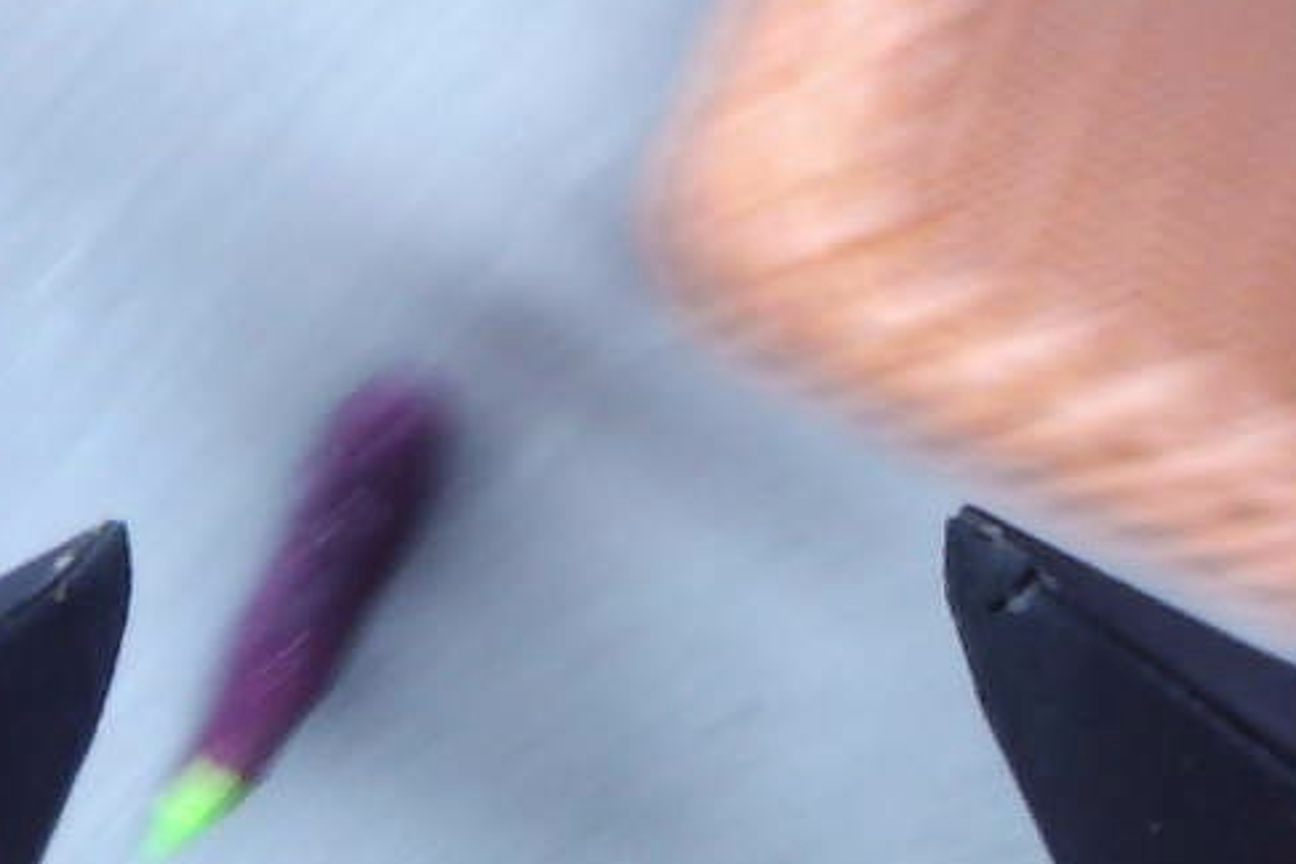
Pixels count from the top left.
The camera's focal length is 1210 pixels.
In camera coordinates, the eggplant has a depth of 389mm.
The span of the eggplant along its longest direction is 156mm.
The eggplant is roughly 38mm across.
